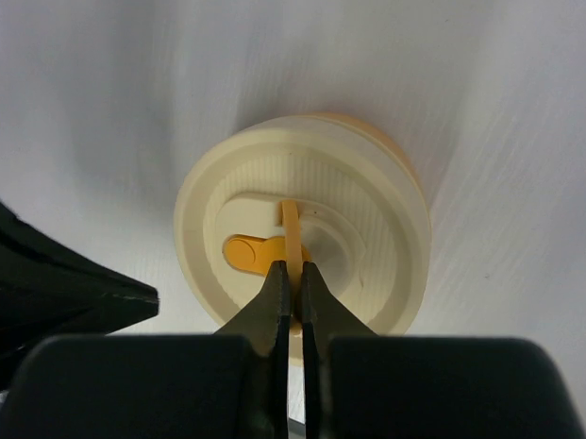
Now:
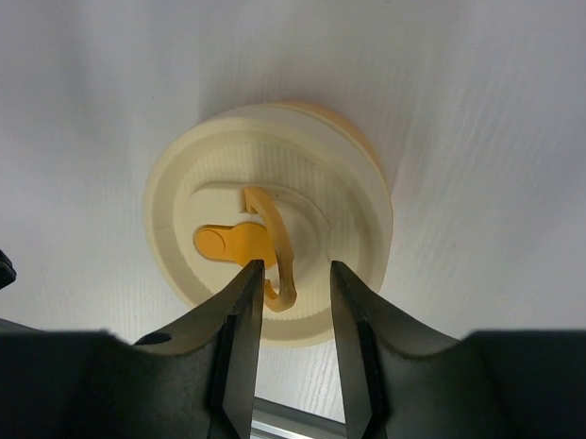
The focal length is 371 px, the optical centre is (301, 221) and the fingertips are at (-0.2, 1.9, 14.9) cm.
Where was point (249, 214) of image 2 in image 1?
[283, 228]
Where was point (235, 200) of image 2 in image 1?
[270, 212]
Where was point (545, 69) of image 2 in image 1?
out of view
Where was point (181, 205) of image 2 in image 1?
[213, 212]
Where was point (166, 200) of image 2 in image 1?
[198, 206]
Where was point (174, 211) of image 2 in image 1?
[205, 217]
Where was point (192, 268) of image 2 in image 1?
[217, 277]
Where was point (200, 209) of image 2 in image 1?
[233, 218]
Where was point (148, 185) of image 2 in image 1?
[182, 189]
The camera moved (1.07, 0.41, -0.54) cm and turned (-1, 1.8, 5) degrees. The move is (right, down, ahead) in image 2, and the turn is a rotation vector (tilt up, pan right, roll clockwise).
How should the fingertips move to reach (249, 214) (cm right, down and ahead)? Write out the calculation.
Match in image 1: (283, 228)
Lens distortion: small
With the camera's turn undone = (283, 228) rotated by (1, -1.8, -5) degrees = (272, 224)
Disparity in x = 272 − 249 = 23 px
Pixels from centre = 272 − 301 = -29 px
Depth = (focal length × move right − pixels from centre × move ahead) ÷ disparity = (371 × 1.07 − (-29) × (-0.54)) ÷ 23 = (396.97 − 15.66) ÷ 23 = 381.31 ÷ 23 = 16.6 cm
Right of the camera = (x − centre x) × depth ÷ focal length = (249 − 301) × 16.6 ÷ 371 = -2.3 cm
Down from the camera = (y − centre y) × depth ÷ focal length = (214 − 221) × 16.6 ÷ 371 = -0.3 cm
From the fingertips = (right, down, depth) − fingertips = (-2.3, -0.3, 16.6) − (-0.2, 1.9, 14.9) = (-2.1, -2.2, 1.7) cm
Is that point where the fingertips would close? no
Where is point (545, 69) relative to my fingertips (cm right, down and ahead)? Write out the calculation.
Match in image 1: out of view, so can't triangulate
Depth by eye ≈ 17.3 cm
Right of the camera ≈ 11.6 cm
Down from the camera ≈ -7.2 cm
From the fingertips = (right, down, depth) − fingertips = (11.6, -7.2, 17.3) − (-0.2, 1.9, 14.9) = (11.8, -9.1, 2.4) cm
Is that point where the fingertips would close? no
